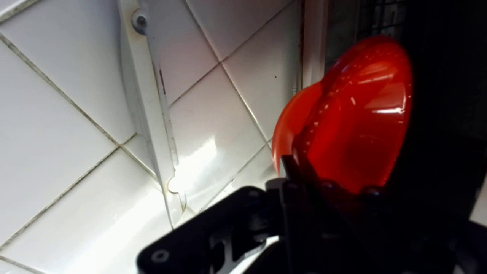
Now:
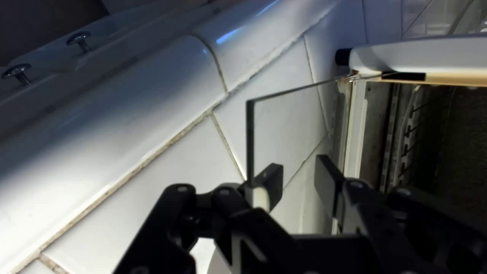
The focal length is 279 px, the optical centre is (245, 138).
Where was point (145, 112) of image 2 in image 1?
out of view
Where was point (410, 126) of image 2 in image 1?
out of view
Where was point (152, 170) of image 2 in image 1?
out of view
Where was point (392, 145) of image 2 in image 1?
[380, 12]
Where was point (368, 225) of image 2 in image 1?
on the gripper
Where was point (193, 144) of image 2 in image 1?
out of view
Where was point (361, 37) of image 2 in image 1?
out of view
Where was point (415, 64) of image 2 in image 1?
out of view
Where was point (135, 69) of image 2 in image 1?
out of view
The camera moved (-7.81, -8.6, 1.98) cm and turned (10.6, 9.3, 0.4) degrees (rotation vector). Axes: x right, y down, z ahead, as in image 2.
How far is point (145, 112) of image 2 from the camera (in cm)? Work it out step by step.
Same point in image 1: out of view, so can't triangulate
Estimated depth ≈ 14.3 cm
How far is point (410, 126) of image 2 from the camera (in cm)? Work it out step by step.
Same point in image 1: out of view, so can't triangulate
Estimated depth ≈ 32.2 cm
